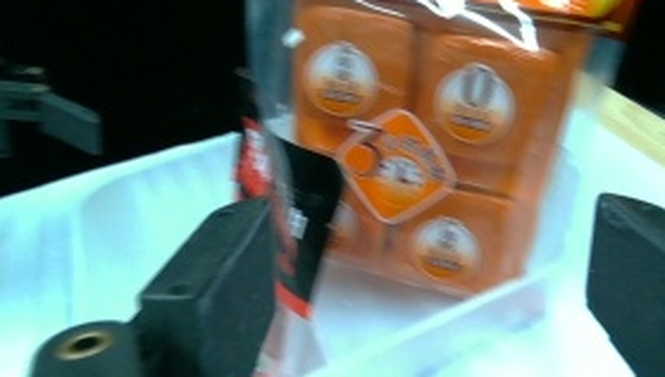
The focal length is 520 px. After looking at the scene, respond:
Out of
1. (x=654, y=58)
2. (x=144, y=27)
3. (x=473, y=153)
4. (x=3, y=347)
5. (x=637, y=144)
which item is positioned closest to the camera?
(x=473, y=153)

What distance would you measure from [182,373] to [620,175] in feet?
1.236

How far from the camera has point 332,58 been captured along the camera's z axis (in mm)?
260

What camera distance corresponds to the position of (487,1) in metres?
0.227

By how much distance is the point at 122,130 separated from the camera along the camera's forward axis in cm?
122.8

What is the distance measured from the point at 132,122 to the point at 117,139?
52 millimetres

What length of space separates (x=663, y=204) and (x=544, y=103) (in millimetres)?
174

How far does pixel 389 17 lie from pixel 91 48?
39.62 inches

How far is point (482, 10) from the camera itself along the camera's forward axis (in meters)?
0.228

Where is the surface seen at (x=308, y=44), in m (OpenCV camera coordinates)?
(-0.011, -0.072, 0.263)

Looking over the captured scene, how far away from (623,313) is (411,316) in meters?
0.220

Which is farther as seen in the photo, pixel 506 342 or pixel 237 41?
pixel 237 41

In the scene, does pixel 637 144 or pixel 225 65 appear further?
pixel 225 65

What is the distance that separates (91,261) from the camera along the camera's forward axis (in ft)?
0.866

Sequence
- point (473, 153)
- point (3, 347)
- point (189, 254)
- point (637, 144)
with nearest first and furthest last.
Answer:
1. point (189, 254)
2. point (473, 153)
3. point (3, 347)
4. point (637, 144)

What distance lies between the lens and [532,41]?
223 mm

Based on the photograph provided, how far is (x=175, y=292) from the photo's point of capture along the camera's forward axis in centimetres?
6.9

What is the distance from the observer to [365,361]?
22.7 centimetres

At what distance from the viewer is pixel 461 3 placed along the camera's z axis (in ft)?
0.758

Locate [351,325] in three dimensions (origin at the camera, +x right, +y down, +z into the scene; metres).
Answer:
(0.012, 0.079, 0.298)

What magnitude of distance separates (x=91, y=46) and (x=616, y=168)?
1030 mm

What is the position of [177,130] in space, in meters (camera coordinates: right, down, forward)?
(-0.365, -0.139, 1.285)

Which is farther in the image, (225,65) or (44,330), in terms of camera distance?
(225,65)
